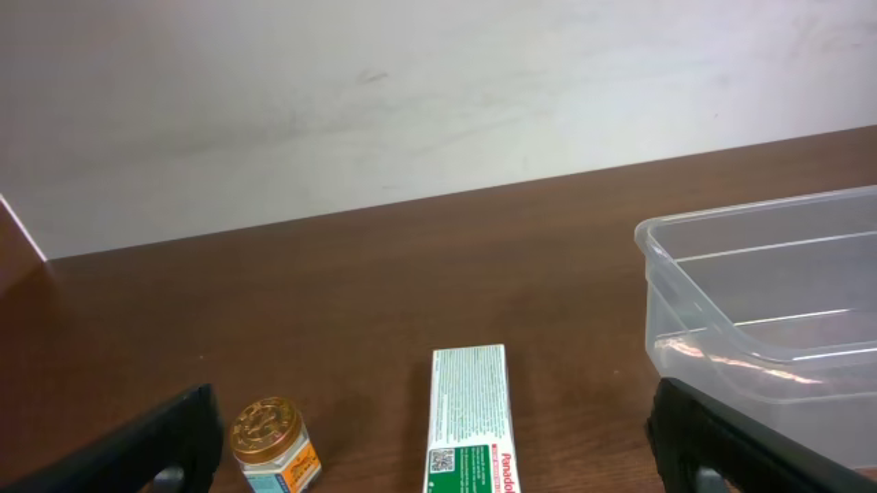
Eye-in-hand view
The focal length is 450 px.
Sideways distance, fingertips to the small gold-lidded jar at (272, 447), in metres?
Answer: Left 0.090 m
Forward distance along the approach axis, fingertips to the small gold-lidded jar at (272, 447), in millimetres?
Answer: Around 95 mm
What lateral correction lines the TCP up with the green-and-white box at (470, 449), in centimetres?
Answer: Right 1.8 cm
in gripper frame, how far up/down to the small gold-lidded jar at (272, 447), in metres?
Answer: Down 0.129 m
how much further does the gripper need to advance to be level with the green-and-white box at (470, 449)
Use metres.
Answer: Around 0.100 m
